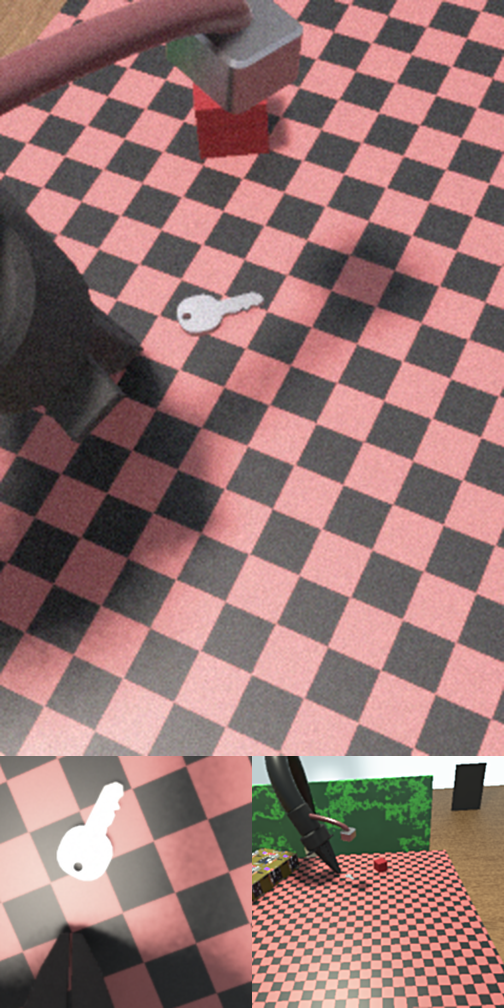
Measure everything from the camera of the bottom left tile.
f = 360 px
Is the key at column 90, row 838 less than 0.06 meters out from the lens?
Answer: No
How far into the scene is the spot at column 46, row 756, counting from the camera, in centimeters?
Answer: About 12.3 centimeters from the camera.
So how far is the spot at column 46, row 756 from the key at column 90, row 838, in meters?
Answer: They're about 0.034 meters apart.
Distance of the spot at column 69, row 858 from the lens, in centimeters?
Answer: 12.9 centimeters, roughly.
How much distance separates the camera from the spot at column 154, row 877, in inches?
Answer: Estimated at 5.4 inches.
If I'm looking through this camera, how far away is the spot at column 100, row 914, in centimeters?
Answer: Around 13.9 centimeters.
